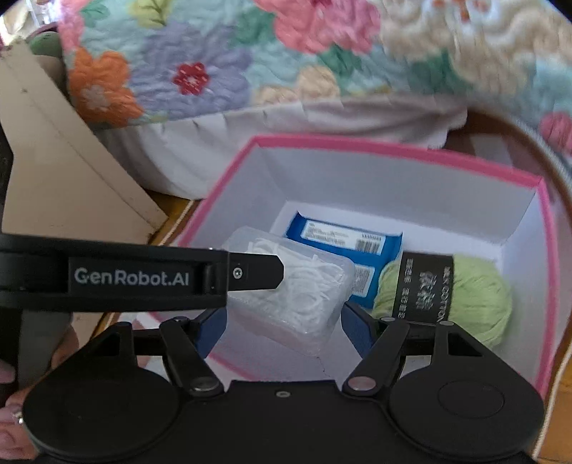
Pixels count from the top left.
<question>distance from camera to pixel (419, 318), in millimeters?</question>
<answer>About 161 mm from the camera.</answer>
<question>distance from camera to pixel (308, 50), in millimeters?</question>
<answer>About 220 mm from the camera.</answer>
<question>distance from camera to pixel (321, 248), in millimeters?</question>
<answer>About 267 mm from the camera.</answer>
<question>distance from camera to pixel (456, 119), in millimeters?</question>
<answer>About 200 mm from the camera.</answer>
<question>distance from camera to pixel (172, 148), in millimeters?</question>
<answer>About 337 mm from the camera.</answer>
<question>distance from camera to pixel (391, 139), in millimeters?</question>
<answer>About 282 mm from the camera.</answer>
